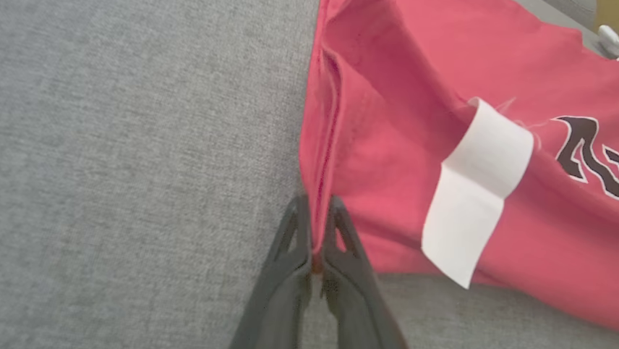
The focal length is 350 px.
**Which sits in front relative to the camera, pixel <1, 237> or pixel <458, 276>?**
pixel <1, 237>

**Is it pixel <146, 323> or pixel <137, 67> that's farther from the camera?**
pixel <137, 67>

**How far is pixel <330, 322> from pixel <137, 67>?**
106 millimeters

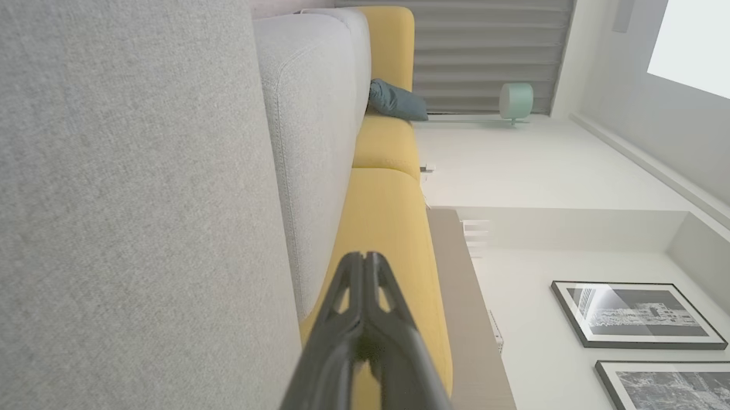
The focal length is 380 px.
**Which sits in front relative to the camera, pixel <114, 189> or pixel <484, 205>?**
pixel <114, 189>

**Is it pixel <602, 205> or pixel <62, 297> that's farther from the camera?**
pixel <602, 205>

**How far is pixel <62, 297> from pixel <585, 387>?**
1688 millimeters

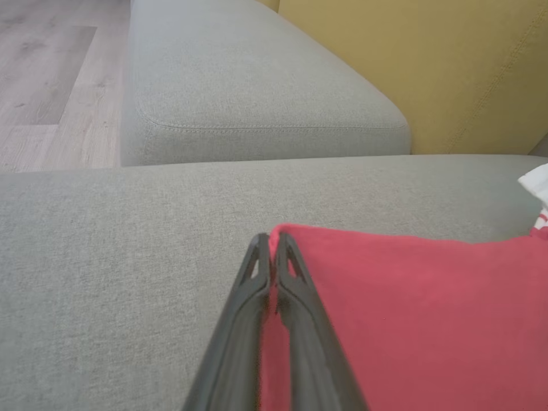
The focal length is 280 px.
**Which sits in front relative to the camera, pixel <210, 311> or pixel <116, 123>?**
pixel <210, 311>

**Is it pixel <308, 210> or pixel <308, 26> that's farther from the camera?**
pixel <308, 26>

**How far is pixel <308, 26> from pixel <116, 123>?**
780 millimeters

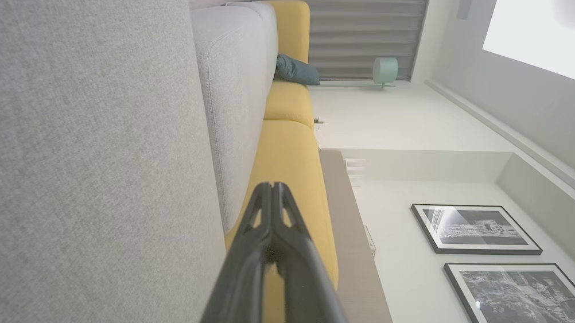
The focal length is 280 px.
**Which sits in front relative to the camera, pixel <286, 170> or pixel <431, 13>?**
pixel <286, 170>

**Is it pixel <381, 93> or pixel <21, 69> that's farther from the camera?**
pixel <381, 93>

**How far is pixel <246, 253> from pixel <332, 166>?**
1869 millimeters

